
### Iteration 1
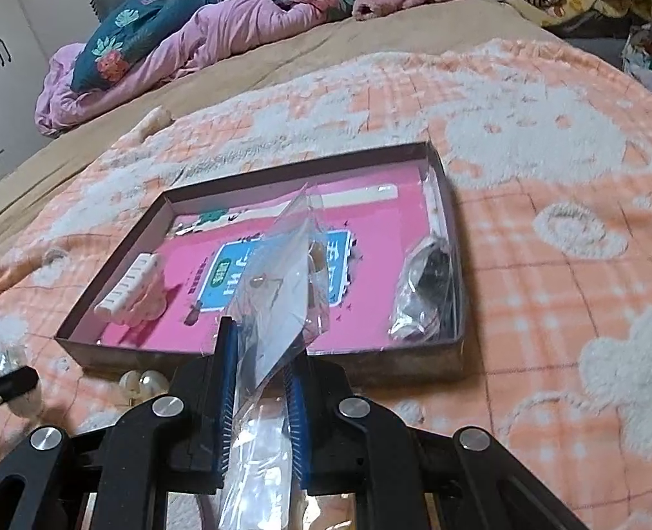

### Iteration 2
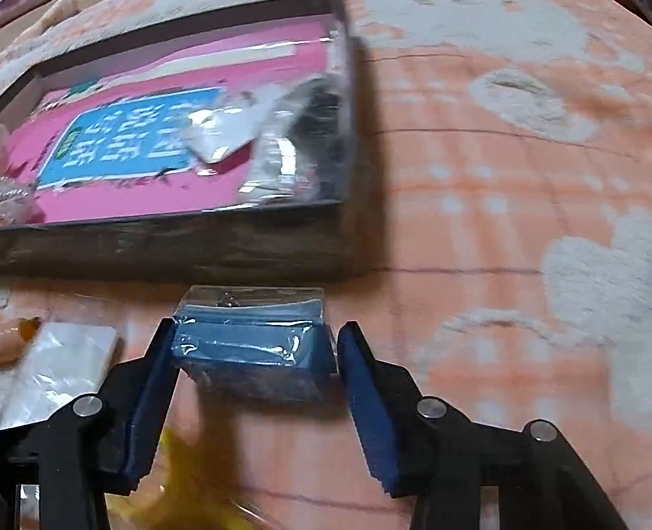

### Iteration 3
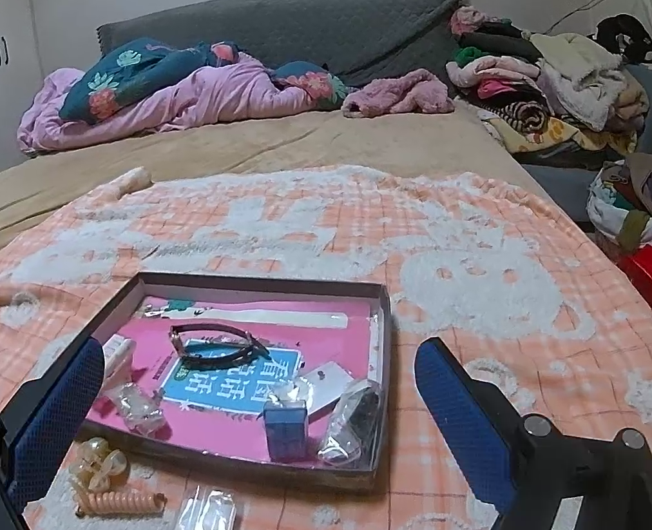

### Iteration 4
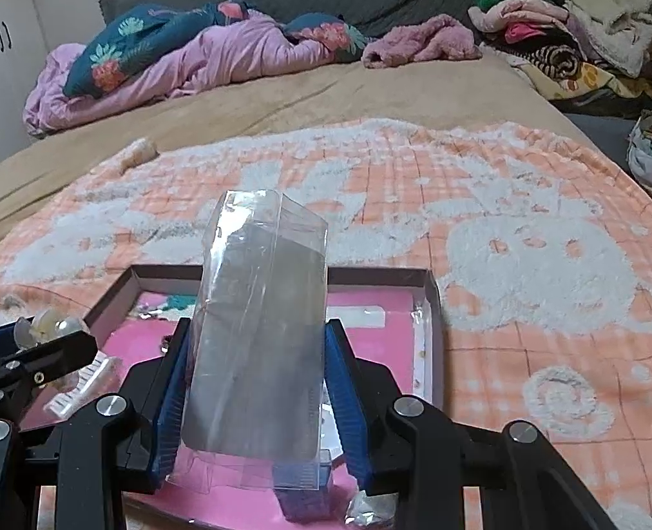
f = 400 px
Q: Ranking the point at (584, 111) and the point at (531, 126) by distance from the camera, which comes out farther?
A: The point at (584, 111).
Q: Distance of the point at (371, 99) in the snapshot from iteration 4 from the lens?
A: Roughly 909 millimetres.
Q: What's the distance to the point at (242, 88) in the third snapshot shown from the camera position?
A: Roughly 1432 millimetres.
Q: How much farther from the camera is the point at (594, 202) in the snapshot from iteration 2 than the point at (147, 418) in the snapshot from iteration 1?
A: 77 millimetres.
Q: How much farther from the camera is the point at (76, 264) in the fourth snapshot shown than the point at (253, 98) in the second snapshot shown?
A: 254 millimetres.
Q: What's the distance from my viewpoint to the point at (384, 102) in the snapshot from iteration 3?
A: Roughly 1403 millimetres.
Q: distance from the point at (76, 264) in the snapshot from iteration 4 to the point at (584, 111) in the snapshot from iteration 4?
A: Roughly 1624 millimetres.
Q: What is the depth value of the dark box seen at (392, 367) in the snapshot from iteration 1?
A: Roughly 205 millimetres.
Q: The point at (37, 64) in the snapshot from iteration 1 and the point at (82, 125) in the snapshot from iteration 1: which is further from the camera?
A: The point at (37, 64) in the snapshot from iteration 1.
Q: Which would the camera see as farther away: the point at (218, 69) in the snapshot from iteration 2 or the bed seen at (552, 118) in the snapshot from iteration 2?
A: The point at (218, 69) in the snapshot from iteration 2.
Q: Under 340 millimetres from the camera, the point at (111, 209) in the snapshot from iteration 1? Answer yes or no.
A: No.
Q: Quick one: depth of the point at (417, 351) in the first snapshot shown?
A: Roughly 193 millimetres.
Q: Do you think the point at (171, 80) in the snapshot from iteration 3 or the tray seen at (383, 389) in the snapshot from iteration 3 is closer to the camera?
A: The tray seen at (383, 389) in the snapshot from iteration 3.
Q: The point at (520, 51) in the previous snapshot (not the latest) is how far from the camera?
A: Roughly 1443 millimetres.
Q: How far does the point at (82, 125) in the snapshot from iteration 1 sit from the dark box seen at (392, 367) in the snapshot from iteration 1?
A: Roughly 1723 millimetres.
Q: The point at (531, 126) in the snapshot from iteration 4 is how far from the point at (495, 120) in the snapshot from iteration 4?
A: Roughly 76 millimetres.
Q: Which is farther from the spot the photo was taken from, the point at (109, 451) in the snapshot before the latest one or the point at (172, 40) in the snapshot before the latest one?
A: The point at (172, 40) in the snapshot before the latest one.
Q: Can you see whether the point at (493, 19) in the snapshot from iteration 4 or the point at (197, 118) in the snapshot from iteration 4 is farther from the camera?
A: The point at (493, 19) in the snapshot from iteration 4.
